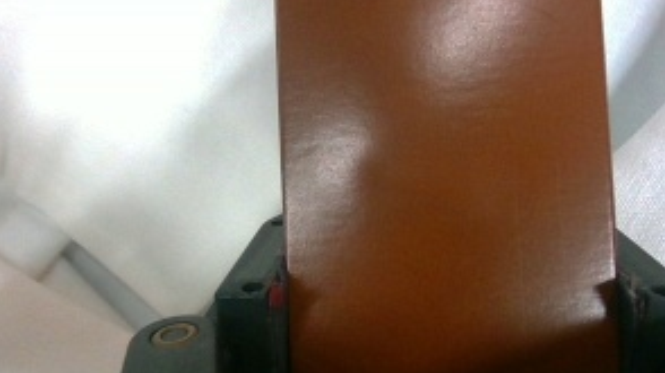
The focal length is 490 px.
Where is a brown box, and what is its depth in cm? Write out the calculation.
Pixel: (446, 213)
Endpoints: (287, 233), (613, 219)
Size in the image = √((613 - 287)² + (233 - 219)²) = 326 px
Physical size ≈ 5.6 cm
Depth = focal length · physical size / size in the image = 490 · 5.6 / 326 = 8.4 cm
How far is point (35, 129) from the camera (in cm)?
16.0
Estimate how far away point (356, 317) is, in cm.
8.3
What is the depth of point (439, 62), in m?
0.09
